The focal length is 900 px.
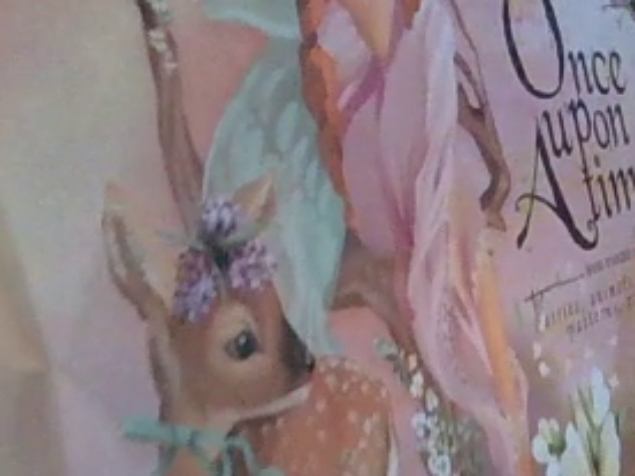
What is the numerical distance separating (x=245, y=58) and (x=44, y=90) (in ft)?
0.104

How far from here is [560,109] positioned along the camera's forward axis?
0.632 ft

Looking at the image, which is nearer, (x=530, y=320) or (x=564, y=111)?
(x=530, y=320)

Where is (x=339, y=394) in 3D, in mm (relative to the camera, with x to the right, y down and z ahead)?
(3, 22, 123)

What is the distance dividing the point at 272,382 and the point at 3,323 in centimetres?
3.6

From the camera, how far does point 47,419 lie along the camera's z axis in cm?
9.0

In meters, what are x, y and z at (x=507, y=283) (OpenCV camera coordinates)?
(0.034, 0.009, 0.164)

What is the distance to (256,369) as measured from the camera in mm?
112

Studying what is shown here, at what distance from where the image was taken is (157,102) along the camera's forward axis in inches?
4.15

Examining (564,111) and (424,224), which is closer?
(424,224)

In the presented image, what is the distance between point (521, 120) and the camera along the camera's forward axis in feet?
0.587

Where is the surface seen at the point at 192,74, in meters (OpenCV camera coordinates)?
(-0.015, -0.020, 0.110)

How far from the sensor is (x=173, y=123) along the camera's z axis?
0.107 metres

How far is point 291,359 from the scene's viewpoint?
0.117m

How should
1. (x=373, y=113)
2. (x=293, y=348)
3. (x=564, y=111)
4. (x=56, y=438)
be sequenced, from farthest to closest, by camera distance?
1. (x=564, y=111)
2. (x=373, y=113)
3. (x=293, y=348)
4. (x=56, y=438)

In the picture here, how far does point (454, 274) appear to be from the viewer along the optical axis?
0.495 ft

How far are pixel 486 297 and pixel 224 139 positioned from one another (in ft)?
0.214

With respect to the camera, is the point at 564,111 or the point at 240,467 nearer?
the point at 240,467

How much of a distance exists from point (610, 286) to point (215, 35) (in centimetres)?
11.9

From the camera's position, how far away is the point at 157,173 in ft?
0.340

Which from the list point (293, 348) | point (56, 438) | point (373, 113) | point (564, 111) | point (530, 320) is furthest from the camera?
point (564, 111)
